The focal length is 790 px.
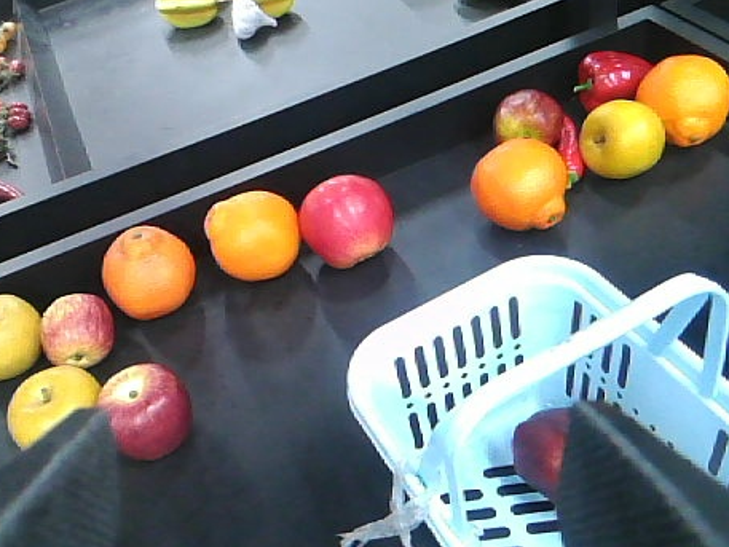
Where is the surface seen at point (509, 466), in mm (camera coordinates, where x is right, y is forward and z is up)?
(114, 628, -152)

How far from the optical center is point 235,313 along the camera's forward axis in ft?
2.603

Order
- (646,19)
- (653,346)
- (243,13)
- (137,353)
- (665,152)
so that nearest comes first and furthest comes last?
1. (653,346)
2. (137,353)
3. (665,152)
4. (646,19)
5. (243,13)

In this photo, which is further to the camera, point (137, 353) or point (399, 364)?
point (137, 353)

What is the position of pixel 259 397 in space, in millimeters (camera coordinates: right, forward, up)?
(-95, 713, -113)

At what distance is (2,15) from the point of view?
1.367 m

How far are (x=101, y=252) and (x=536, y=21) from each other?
0.596m

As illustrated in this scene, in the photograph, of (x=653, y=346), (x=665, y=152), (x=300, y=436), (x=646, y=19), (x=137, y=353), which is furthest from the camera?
(x=646, y=19)

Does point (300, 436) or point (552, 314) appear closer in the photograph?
point (552, 314)

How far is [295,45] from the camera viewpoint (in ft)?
3.798

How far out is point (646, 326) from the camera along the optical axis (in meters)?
0.504

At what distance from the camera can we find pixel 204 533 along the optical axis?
24.65 inches

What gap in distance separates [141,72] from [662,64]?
0.738 m

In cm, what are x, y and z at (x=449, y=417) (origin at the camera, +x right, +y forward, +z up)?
(4.3, 40.0, -7.2)

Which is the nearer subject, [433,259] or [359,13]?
[433,259]

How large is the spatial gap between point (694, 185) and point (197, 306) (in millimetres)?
523

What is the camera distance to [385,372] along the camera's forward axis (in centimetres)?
55.9

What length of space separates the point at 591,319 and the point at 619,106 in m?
0.329

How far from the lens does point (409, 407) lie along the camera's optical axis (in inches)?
23.70

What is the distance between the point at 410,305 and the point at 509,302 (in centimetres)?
18.5

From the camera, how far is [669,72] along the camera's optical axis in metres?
0.821

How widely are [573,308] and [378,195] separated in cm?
26.1

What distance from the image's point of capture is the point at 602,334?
397mm
